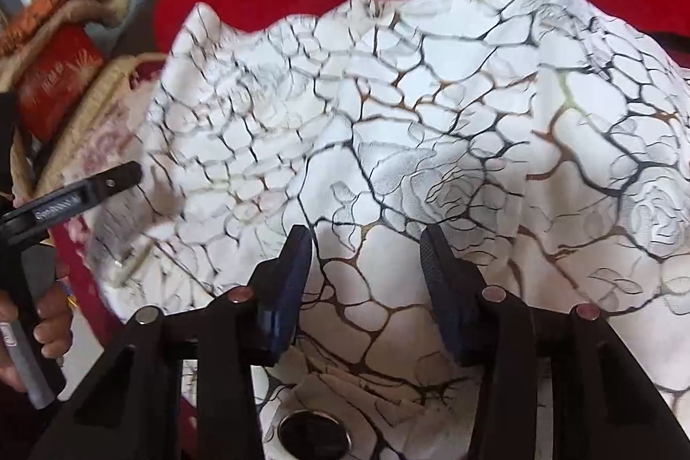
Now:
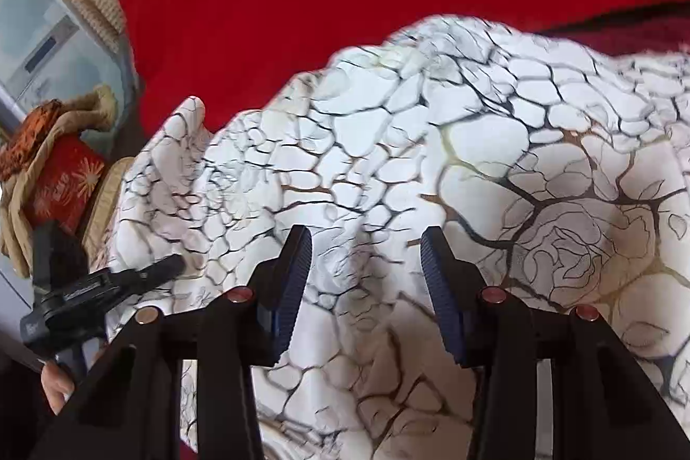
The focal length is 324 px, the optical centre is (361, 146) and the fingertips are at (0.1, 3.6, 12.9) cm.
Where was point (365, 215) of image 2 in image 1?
[470, 140]
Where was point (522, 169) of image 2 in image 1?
[623, 130]
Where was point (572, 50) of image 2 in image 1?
[654, 47]
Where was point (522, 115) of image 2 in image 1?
[620, 84]
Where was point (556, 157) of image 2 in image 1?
[651, 128]
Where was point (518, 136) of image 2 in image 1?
[618, 101]
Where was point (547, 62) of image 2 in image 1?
[637, 48]
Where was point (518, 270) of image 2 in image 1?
[626, 219]
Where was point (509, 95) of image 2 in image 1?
[607, 63]
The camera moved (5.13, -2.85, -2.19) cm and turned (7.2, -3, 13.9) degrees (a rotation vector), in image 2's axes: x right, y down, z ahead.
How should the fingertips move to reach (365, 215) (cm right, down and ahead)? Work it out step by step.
Same point in image 1: (470, 140)
Lens distortion: small
With the camera's turn undone = (470, 140) rotated by (-7.2, 3, -13.9) degrees = (489, 152)
Disparity in x = 489 − 365 = 124 px
Pixels from centre = 489 − 361 = 128 px
Depth = (focal length × move right − pixels from centre × move ahead) / disparity = (324 × 5.13 − 128 × (-2.19)) / 124 = (1662.12 − (-280.32)) / 124 = 1942.44 / 124 = 15.7 cm
Right of the camera = (x − centre x) × depth / focal length = (365 − 361) × 15.7 / 324 = 0.2 cm
Down from the camera = (y − centre y) × depth / focal length = (215 − 146) × 15.7 / 324 = 3.3 cm
From the fingertips = (right, down, depth) − fingertips = (0.2, 3.3, 15.7) − (0.1, 3.6, 12.9) = (0.1, -0.3, 2.8) cm
Is that point where the fingertips would close? no
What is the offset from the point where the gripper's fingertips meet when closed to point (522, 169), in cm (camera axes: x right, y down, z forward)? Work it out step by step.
Same point in image 1: (623, 130)
Lens distortion: too large to triangulate
Depth by eye ≈ 13.6 cm
Right of the camera ≈ 7.4 cm
Down from the camera ≈ 1.1 cm
From the fingertips = (right, down, depth) − fingertips = (7.4, 1.1, 13.6) − (0.1, 3.6, 12.9) = (7.3, -2.5, 0.7) cm
Is that point where the fingertips would close? no
